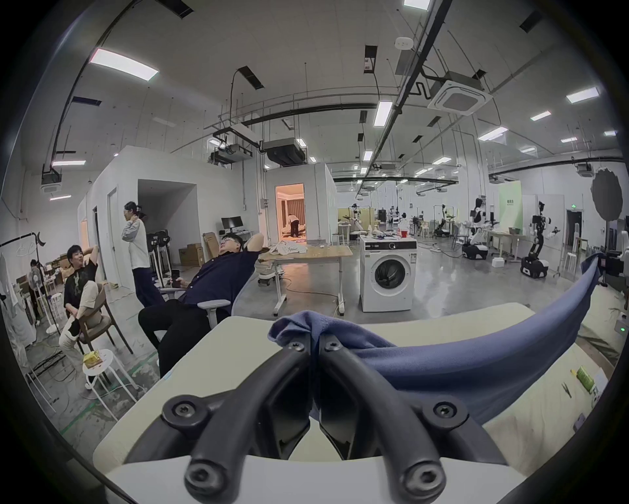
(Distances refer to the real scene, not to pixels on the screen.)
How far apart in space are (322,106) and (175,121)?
5.544 m

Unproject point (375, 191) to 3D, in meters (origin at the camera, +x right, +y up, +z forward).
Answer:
(2.622, 2.606, 7.477)

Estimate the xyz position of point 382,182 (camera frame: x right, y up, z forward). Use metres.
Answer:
(2.913, 3.010, 7.348)

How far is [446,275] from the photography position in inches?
116.19

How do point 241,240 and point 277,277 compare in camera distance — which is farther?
point 277,277

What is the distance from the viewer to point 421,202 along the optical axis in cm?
698.1

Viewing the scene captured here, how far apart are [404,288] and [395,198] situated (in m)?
6.577

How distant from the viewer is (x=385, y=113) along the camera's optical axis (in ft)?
10.517

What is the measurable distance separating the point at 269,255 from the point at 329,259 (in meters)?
0.685

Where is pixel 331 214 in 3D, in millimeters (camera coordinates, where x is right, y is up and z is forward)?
(635, 1487, 7127)

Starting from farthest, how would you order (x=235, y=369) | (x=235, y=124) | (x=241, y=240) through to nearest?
1. (x=235, y=124)
2. (x=241, y=240)
3. (x=235, y=369)

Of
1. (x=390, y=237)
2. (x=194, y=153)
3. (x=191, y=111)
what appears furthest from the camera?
(x=194, y=153)

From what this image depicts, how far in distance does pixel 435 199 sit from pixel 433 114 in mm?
3671

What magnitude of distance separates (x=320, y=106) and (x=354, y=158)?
4924mm

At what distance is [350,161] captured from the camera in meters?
8.116

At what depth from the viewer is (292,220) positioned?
7477 mm

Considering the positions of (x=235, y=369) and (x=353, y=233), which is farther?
(x=353, y=233)

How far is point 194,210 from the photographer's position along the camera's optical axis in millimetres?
4539

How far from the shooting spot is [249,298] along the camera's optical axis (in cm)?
265.1

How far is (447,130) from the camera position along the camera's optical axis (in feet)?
16.424

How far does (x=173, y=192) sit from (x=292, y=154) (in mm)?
4069

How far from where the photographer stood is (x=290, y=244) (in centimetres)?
214.9
